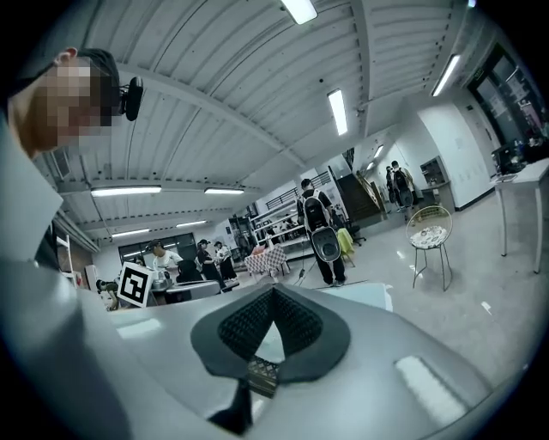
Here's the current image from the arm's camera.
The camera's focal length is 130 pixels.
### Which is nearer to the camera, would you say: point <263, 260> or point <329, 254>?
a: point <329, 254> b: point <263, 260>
a: point <329, 254>

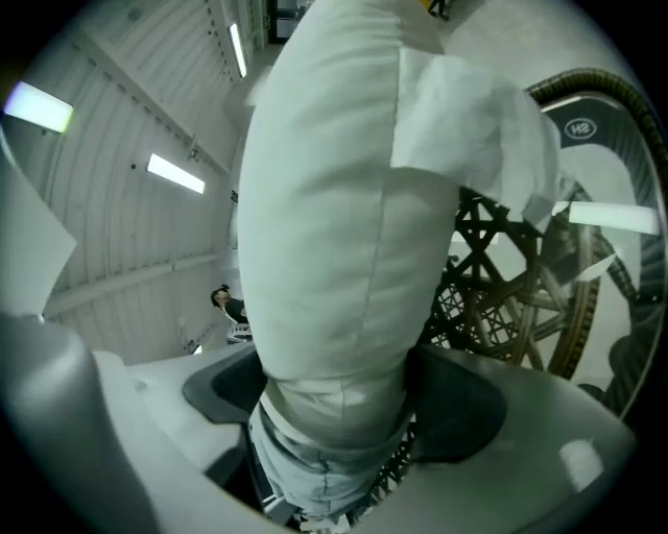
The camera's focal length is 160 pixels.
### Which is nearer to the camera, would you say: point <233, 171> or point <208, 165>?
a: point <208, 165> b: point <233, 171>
a: point <208, 165>

